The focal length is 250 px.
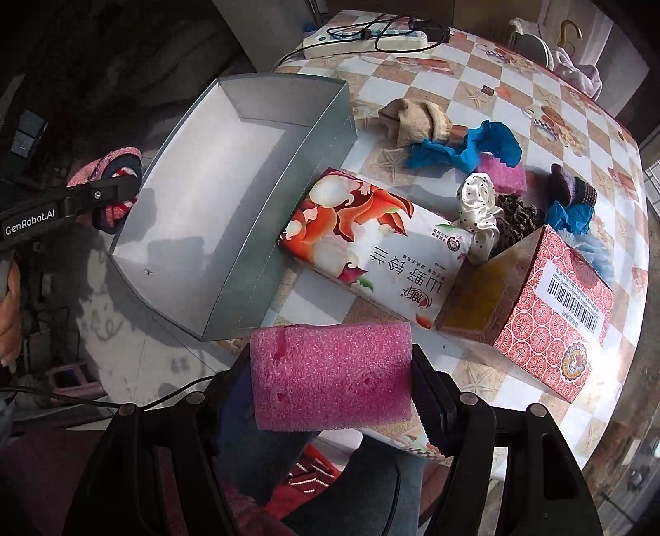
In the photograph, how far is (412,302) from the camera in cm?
19.4

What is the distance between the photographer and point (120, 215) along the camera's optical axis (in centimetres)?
13.8

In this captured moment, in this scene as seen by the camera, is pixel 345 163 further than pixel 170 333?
No

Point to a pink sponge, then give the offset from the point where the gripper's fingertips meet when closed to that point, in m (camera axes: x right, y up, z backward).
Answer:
[332,375], offset (-0.001, -0.002, 0.031)

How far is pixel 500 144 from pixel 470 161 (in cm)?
5.8

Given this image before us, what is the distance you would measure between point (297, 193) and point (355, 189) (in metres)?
0.054

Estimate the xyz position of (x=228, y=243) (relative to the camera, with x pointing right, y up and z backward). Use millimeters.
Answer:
(-133, 49, -304)

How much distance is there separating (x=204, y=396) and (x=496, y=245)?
24.7 centimetres

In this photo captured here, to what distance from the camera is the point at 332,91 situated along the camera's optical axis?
22.1cm

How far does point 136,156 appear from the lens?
12.9cm

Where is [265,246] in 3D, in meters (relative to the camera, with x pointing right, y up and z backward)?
(-0.060, 0.031, -0.219)

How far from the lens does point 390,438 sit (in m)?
0.235

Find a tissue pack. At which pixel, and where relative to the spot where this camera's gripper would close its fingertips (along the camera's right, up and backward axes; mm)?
(371, 248), offset (31, 64, -75)

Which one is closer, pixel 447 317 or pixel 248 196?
pixel 447 317

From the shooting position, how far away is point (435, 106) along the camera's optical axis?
0.231 metres

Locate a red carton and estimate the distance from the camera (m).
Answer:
(549, 313), 0.096 m

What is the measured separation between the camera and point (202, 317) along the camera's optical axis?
24.6 centimetres

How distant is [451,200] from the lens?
0.261m

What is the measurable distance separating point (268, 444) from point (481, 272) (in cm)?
36.3

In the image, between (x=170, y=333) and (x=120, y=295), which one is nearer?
(x=170, y=333)
